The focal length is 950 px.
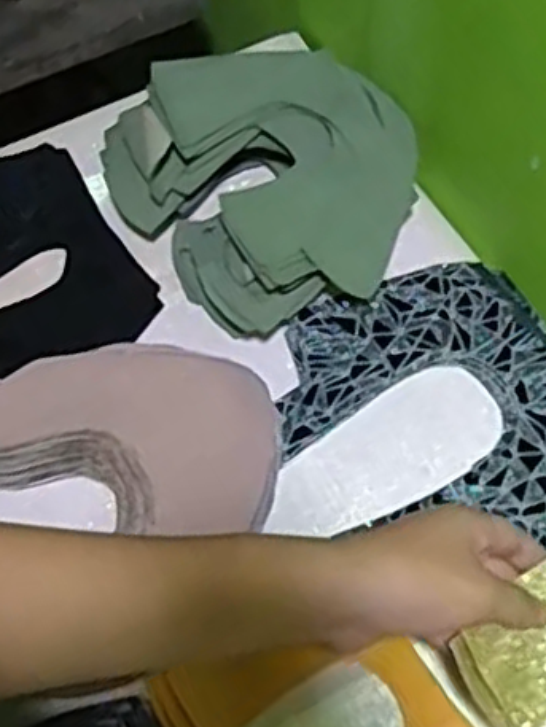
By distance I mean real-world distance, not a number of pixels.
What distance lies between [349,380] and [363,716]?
184 millimetres

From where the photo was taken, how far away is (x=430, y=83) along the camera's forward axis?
1.973 ft

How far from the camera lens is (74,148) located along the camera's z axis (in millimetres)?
679

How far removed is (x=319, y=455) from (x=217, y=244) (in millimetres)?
142

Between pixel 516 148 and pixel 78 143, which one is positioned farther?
pixel 78 143

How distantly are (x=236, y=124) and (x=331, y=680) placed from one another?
0.336 m

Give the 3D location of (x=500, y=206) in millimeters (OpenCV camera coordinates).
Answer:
(139, -99, 592)

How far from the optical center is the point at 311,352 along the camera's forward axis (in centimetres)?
59.3

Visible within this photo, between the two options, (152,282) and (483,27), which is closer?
(483,27)

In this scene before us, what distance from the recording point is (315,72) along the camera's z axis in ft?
2.066

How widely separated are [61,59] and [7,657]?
51.8cm

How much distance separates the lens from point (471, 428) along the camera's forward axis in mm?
587

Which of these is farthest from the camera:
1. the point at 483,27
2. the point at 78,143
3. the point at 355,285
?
the point at 78,143

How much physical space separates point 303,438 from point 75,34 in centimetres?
38.6

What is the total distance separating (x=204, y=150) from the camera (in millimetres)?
604

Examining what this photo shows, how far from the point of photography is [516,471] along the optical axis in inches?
22.23

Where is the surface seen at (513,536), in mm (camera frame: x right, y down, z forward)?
(110, 78, 472)

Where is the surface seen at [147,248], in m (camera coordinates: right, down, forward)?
(-0.087, -0.079, 0.639)

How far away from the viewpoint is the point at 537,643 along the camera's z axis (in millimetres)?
456

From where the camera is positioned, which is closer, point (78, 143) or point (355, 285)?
point (355, 285)

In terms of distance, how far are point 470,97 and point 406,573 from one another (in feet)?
0.979

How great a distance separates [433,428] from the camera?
23.23 inches

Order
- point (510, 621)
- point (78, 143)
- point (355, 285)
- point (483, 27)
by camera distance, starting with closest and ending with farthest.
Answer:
1. point (510, 621)
2. point (483, 27)
3. point (355, 285)
4. point (78, 143)
